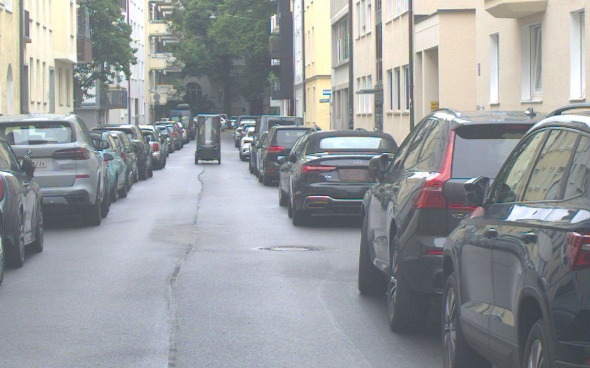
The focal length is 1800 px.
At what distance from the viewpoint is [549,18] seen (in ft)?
102

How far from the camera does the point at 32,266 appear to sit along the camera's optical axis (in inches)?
742

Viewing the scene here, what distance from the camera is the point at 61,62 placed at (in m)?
67.3

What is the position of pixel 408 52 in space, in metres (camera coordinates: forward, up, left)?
(53.37, 3.89, -3.38)

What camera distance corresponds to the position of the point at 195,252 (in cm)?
2025

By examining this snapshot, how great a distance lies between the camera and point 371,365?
453 inches

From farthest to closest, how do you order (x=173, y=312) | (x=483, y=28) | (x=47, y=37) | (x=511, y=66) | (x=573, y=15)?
1. (x=47, y=37)
2. (x=483, y=28)
3. (x=511, y=66)
4. (x=573, y=15)
5. (x=173, y=312)

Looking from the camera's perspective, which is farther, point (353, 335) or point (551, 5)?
point (551, 5)

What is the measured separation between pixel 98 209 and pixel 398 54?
31599 mm

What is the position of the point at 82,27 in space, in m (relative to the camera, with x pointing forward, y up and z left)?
(71.18, 6.19, 8.47)

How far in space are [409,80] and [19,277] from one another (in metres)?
37.0

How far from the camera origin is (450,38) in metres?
43.4

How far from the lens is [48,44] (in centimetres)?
6199

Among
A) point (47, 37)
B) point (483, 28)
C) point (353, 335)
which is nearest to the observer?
point (353, 335)

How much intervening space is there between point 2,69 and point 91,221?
23.0m

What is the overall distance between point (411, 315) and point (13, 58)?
40005mm

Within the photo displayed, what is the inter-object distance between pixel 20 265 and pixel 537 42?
56.1ft

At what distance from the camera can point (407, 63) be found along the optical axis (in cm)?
5382

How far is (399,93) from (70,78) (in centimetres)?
1889

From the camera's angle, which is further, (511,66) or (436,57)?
(436,57)

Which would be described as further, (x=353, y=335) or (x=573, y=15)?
(x=573, y=15)

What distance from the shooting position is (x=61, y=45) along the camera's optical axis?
219 feet

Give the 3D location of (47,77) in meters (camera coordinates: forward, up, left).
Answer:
(60.81, 3.61, 8.41)
